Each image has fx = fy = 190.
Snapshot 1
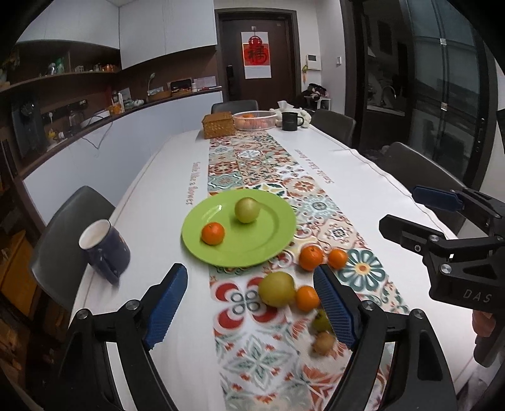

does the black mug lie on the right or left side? left
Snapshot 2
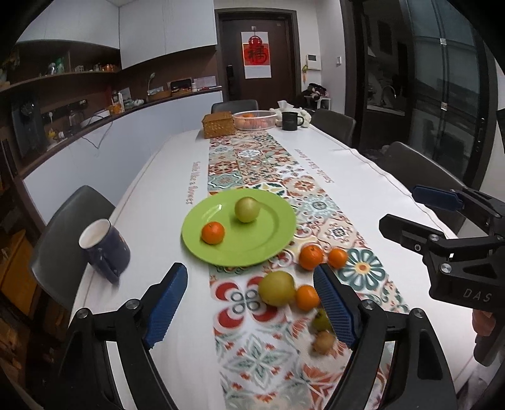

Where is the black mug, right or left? left
